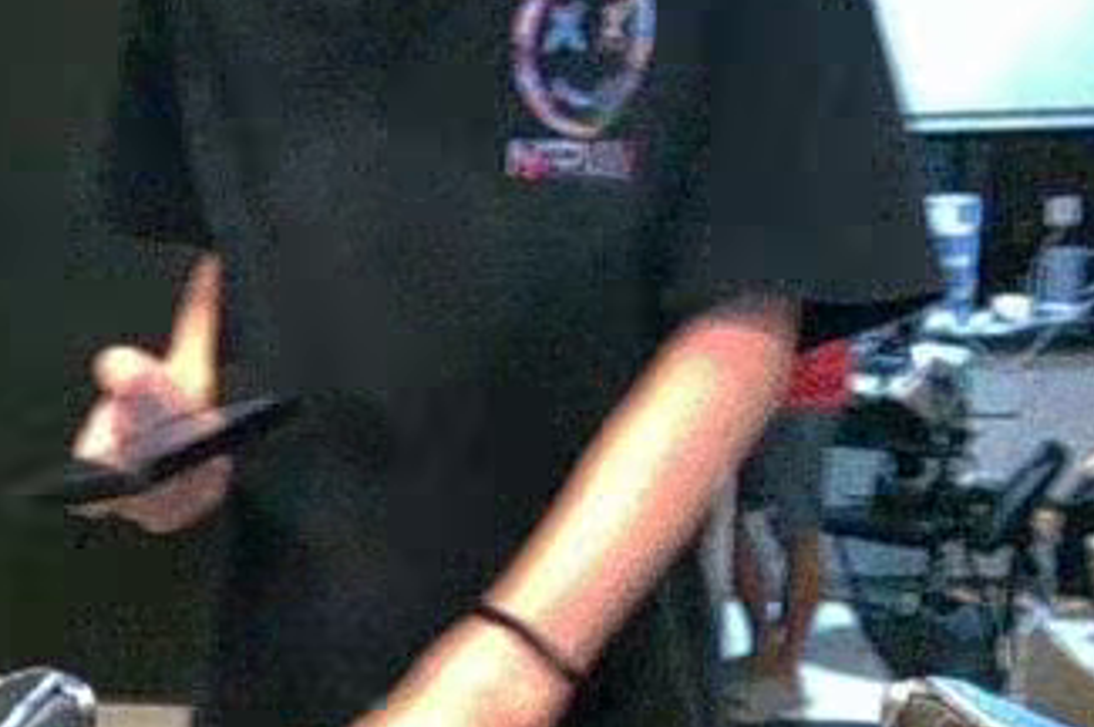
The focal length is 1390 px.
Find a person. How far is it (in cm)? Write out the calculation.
Position in the image: (536, 244)
Endpoints: (92, 375), (789, 375)
Size in pixels = 789 - 92 = 697 px
True size ≈ 36.3 cm
Depth = focal length * true size / size in pixels = 1390 * 36.3 / 697 = 72.4 cm
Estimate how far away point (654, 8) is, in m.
0.682
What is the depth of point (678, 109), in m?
0.693
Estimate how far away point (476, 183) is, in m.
0.711
